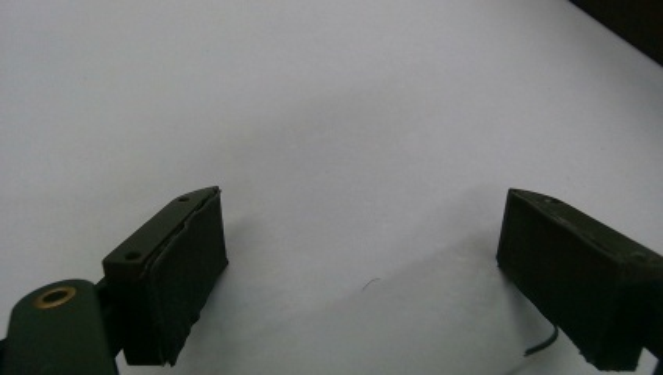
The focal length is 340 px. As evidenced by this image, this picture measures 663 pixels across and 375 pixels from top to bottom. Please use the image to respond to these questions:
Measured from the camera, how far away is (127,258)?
0.198 feet

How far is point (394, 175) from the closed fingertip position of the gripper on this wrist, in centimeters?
1.6

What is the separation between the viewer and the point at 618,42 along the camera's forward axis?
0.463 ft

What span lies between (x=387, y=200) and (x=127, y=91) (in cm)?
10.8

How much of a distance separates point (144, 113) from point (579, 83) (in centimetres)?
16.8

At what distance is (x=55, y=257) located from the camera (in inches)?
4.04

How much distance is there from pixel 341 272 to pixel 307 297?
1.2 centimetres

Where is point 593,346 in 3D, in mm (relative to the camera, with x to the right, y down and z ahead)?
(49, 30, 63)

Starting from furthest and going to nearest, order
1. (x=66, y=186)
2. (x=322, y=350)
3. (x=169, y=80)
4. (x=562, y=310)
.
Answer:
(x=169, y=80) > (x=66, y=186) > (x=322, y=350) > (x=562, y=310)

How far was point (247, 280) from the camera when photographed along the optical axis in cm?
9.9

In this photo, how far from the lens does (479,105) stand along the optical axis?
0.13 metres

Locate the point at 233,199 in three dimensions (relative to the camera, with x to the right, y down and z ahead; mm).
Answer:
(-32, 4, 111)

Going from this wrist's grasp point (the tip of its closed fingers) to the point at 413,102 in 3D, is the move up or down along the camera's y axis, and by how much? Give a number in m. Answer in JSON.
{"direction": "up", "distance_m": 0.040}

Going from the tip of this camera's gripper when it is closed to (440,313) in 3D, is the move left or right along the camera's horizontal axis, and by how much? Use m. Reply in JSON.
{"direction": "right", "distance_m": 0.021}

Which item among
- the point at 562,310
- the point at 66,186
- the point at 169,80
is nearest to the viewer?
the point at 562,310

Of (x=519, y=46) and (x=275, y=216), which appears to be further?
(x=519, y=46)

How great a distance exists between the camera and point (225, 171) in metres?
0.12

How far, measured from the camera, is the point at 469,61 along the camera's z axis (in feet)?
0.45

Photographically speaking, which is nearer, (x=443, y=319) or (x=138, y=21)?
(x=443, y=319)

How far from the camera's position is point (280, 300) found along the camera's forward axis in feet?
0.32

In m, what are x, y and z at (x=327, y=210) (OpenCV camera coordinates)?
(-0.001, 0.007, 0.109)

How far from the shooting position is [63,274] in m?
0.10

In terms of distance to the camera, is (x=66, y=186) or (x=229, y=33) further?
(x=229, y=33)

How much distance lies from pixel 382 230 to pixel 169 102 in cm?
9.3

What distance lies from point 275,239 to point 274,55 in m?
0.08

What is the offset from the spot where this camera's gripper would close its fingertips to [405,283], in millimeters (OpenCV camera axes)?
(12, 20, -15)

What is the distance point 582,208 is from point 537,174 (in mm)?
17
